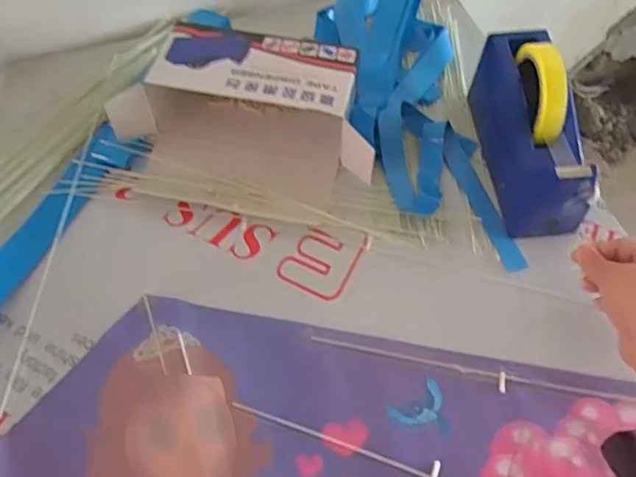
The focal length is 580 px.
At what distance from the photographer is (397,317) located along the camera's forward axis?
0.548 m

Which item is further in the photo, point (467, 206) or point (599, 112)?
point (599, 112)

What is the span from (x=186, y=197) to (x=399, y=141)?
23.1 cm

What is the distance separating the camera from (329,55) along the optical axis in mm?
618

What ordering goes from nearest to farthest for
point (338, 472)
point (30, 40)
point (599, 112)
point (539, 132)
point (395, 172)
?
point (338, 472) → point (539, 132) → point (395, 172) → point (30, 40) → point (599, 112)

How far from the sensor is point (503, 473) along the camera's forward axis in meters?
0.468

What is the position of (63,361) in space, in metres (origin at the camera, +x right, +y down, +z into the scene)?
(-0.227, 0.110, 0.518)

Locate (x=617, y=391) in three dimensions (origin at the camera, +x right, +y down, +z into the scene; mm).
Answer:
(261, 133, 504)

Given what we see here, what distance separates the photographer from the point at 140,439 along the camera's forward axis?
47.9 cm

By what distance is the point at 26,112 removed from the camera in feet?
2.223

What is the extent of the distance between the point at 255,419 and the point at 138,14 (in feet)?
1.820

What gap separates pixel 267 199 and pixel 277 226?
0.106 feet

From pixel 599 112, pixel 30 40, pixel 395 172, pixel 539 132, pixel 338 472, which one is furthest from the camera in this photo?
pixel 599 112

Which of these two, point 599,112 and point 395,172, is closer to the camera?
point 395,172

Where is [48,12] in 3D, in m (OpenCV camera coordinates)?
(-0.331, -0.277, 0.710)

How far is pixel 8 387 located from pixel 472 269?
17.24 inches

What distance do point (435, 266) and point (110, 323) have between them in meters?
0.314

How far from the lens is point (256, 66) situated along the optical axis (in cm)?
60.5

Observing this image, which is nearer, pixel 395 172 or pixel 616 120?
pixel 395 172

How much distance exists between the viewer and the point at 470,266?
1.869 ft

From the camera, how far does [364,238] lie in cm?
58.6

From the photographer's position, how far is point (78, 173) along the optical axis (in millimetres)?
619

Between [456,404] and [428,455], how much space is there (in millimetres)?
50
